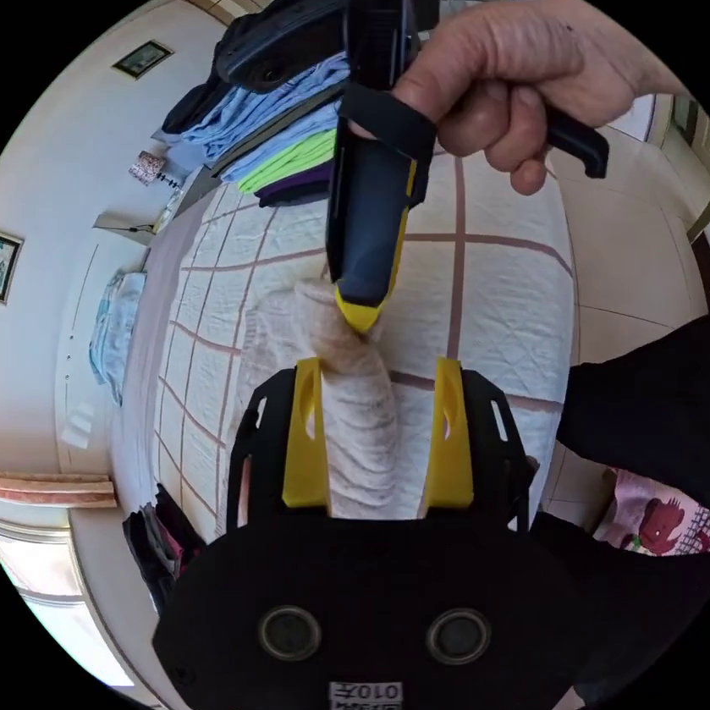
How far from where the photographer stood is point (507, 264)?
0.211 metres

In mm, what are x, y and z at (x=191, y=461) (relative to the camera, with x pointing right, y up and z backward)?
(-412, -261, -478)

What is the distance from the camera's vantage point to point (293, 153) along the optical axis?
0.281m

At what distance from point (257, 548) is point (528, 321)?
0.260m

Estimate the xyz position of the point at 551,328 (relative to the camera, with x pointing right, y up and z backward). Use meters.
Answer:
(0.191, 0.027, -0.183)

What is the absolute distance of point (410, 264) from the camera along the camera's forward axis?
26.2 centimetres

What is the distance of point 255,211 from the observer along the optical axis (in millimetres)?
512

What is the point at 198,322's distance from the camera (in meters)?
0.547

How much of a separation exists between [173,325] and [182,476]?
1.498 feet

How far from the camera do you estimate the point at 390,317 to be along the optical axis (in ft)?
0.859

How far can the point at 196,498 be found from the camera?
45.7cm

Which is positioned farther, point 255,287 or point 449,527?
point 255,287

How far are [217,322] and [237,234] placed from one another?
239mm

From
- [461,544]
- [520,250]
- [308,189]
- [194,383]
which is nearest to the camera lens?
[461,544]

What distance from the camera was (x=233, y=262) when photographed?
1.677 ft

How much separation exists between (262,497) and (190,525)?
707 mm

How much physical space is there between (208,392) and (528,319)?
0.572 meters

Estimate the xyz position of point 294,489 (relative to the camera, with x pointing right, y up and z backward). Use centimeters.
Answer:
(-1.9, -4.1, -6.5)

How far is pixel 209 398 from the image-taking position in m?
0.457

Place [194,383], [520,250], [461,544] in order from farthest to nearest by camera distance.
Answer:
[194,383]
[520,250]
[461,544]

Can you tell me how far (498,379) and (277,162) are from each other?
44.1 cm

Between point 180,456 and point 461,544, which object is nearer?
point 461,544

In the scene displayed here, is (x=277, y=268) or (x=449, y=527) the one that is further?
(x=277, y=268)
